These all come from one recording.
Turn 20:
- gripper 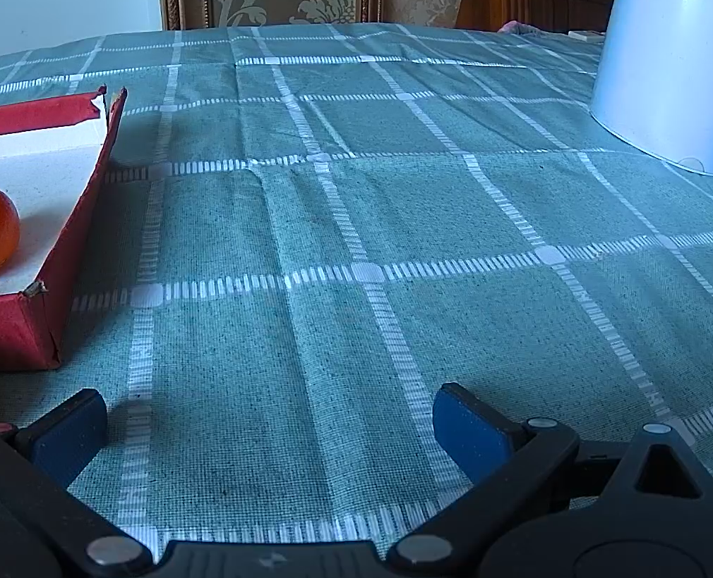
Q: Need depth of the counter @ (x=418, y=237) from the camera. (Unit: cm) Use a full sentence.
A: The picture puts the counter @ (x=418, y=237) at a depth of 24.2 cm.
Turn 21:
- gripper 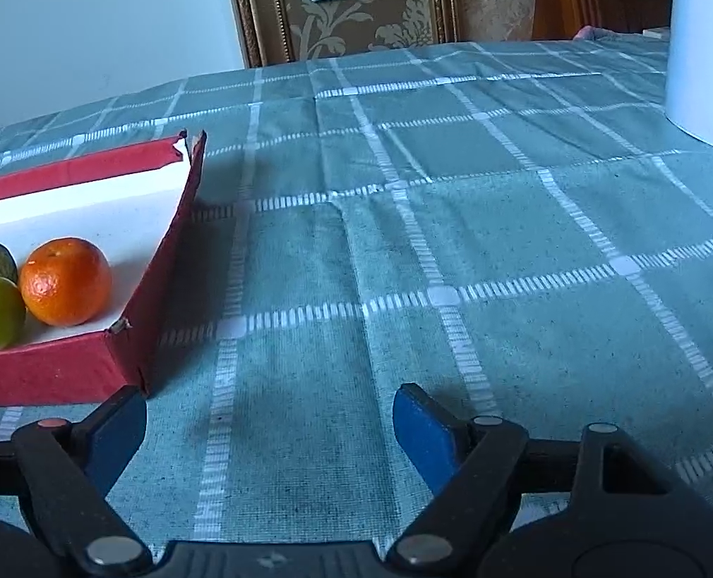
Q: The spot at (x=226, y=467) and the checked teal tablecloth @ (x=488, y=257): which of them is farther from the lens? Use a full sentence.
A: From the camera's viewpoint, the farther of the spot at (x=226, y=467) and the checked teal tablecloth @ (x=488, y=257) is the checked teal tablecloth @ (x=488, y=257).
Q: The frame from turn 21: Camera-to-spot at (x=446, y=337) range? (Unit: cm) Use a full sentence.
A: The z-distance from the camera to the spot at (x=446, y=337) is 19.9 cm.
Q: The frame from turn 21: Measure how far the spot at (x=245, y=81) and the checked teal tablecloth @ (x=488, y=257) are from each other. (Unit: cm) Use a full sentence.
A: The distance of the spot at (x=245, y=81) from the checked teal tablecloth @ (x=488, y=257) is about 41.9 cm.
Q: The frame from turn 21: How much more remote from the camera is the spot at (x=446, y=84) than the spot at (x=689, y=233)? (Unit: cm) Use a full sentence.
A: The camera's distance to the spot at (x=446, y=84) is greater than its distance to the spot at (x=689, y=233) by 22.2 cm.
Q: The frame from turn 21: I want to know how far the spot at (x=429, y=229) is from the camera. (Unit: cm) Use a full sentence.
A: The distance between the camera and the spot at (x=429, y=229) comes out to 26.5 cm.
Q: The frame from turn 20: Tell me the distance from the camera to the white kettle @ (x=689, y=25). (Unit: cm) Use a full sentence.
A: The distance between the lens and the white kettle @ (x=689, y=25) is 30.3 cm.
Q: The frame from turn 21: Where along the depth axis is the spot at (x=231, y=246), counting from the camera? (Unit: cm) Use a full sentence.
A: The scene depth at the spot at (x=231, y=246) is 26.5 cm.
